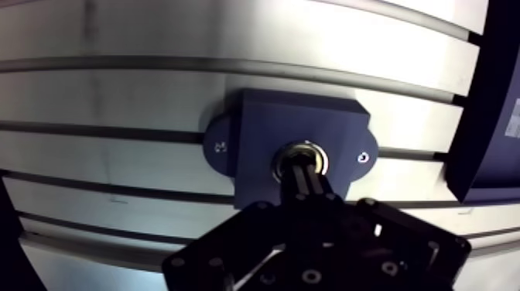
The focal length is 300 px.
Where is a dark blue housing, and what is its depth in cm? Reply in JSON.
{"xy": [309, 124], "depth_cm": 16.5}
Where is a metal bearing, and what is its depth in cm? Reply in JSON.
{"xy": [300, 145], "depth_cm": 17.0}
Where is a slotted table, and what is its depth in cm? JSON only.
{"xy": [155, 35], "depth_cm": 16.0}
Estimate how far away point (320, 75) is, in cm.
18.0
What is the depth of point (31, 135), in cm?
19.0
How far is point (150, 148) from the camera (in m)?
0.20
